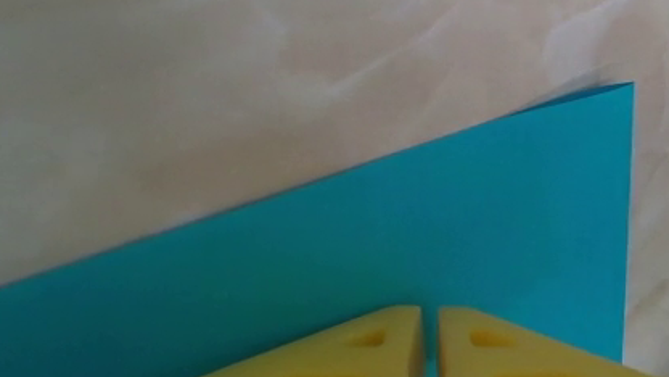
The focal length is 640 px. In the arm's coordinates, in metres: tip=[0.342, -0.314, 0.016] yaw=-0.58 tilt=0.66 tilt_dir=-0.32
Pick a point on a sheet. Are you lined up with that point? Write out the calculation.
Sheet: pixel (480, 211)
Spot straight below the gripper: (425, 333)
Error right in the image ≈ 0.010 m
Error up in the image ≈ 0.018 m
Image right, in the arm's axes = (cos(yaw), sin(yaw)) = (cos(-0.58), sin(-0.58)) = (0.836, -0.548)
Image up, in the arm's axes = (-sin(yaw), cos(yaw)) = (0.548, 0.836)
Move = error right * image right + error up * image up = 0.010 * (0.836, -0.548) + 0.018 * (0.548, 0.836) = (0.018, 0.010) m
Target = tip + move = (0.342, -0.314) + (0.018, 0.010) = (0.360, -0.304) m
Distance to move = sqrt(0.018^2 + 0.010^2) = 0.021 m
Lined up (within 0.02 m)? 0.021 >= 0.02, so no
